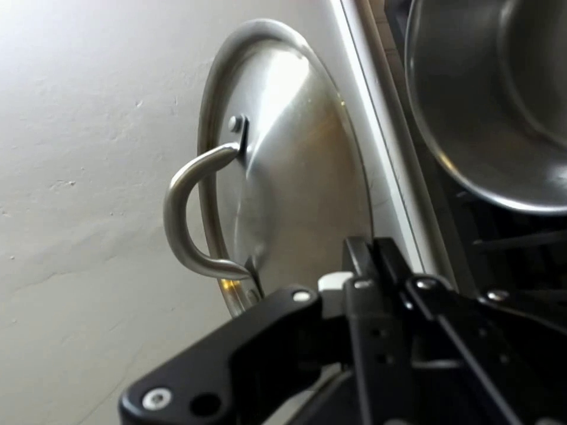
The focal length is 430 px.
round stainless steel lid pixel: (300, 176)
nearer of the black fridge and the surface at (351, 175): Black fridge not visible
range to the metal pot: 13.0 inches
